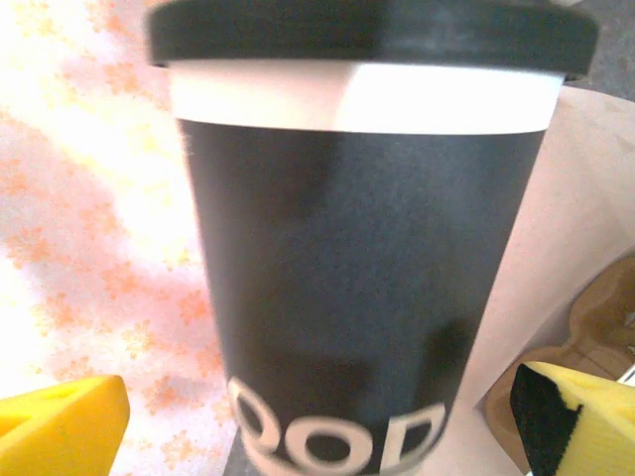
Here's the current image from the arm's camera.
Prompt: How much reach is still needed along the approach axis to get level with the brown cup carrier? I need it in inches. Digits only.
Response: 7.7

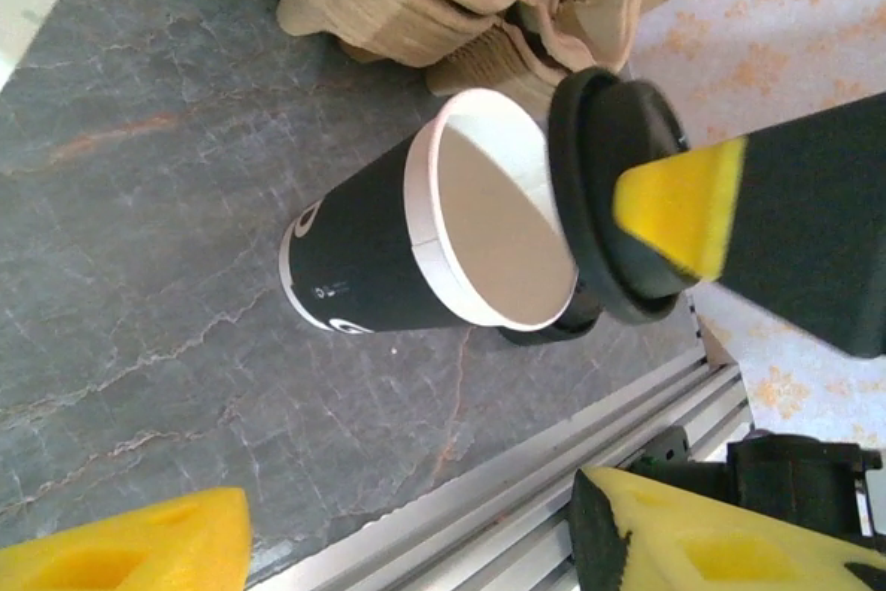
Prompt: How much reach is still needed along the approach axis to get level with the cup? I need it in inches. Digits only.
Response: 4.0

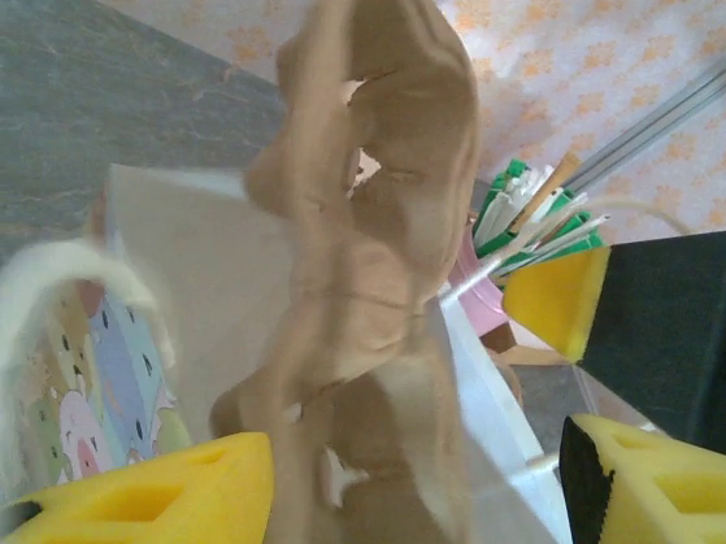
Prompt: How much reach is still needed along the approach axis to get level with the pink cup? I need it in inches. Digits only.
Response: 13.6

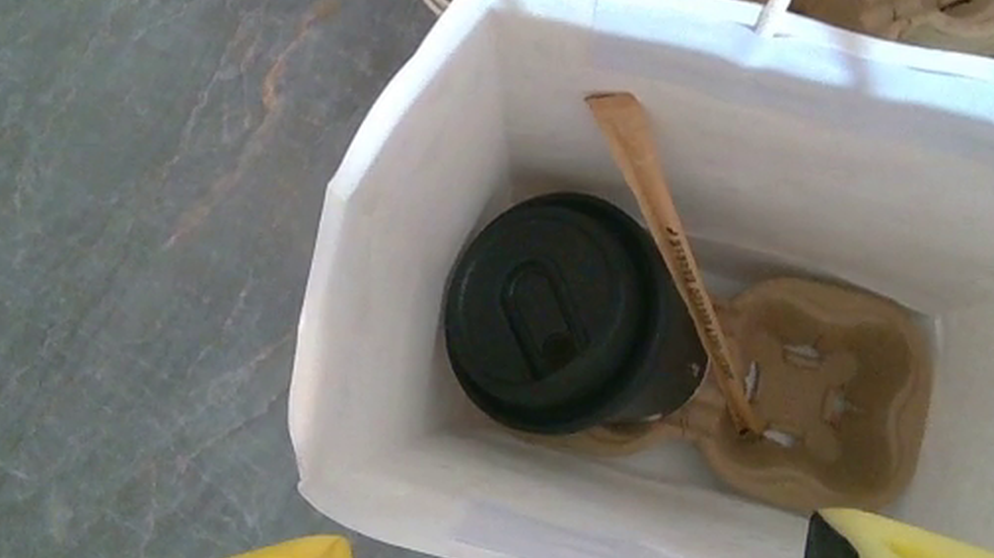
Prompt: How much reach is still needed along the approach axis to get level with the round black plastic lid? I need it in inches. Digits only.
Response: 6.8

